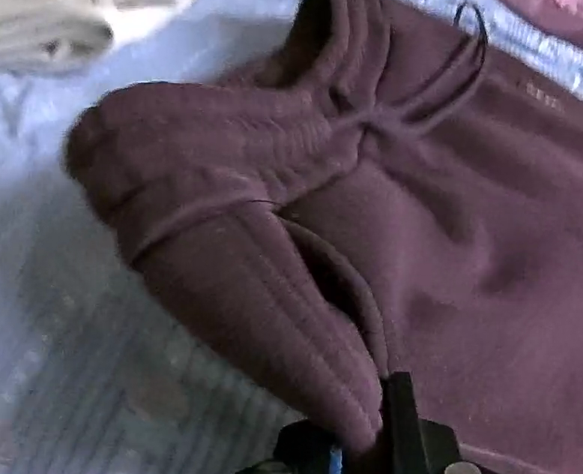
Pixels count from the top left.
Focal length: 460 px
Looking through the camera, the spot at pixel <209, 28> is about 35.0 cm away.
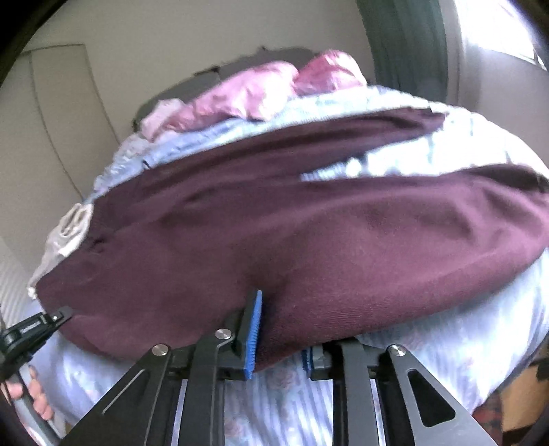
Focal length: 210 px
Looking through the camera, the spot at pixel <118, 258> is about 22.9 cm away.
